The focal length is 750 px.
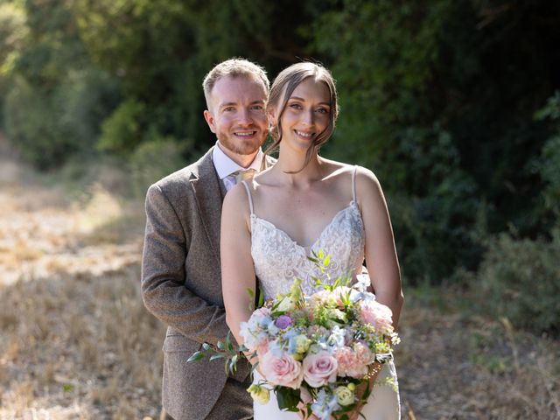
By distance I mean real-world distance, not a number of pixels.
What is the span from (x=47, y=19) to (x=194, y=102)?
24.9ft

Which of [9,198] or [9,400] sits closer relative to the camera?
[9,400]

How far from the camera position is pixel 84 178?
837 inches

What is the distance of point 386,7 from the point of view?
981cm

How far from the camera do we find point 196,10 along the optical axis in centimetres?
1445

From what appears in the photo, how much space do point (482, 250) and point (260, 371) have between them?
6.68 meters

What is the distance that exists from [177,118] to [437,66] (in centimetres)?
916

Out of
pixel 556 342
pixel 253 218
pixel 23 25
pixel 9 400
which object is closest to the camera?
pixel 253 218

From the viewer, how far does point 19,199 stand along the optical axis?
18.2m

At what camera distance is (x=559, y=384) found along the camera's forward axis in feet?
17.5

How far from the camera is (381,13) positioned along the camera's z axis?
391 inches

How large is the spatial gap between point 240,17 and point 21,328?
816 cm

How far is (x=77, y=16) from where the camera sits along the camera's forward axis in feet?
65.9

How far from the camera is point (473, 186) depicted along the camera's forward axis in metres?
9.04

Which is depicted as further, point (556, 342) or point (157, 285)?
point (556, 342)

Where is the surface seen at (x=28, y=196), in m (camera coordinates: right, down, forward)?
(-6.26, -0.34, 18.72)

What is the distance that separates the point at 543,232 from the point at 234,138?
5797 mm

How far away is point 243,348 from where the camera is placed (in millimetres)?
2650

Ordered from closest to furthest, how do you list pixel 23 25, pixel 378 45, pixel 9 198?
pixel 378 45, pixel 9 198, pixel 23 25

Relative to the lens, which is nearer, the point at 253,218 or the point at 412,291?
the point at 253,218

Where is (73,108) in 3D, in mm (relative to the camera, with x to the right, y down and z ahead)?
(-6314, -3097, 23062)

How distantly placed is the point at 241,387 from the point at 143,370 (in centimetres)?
290

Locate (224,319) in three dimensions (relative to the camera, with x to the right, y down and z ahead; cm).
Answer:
(-23, 46, 317)
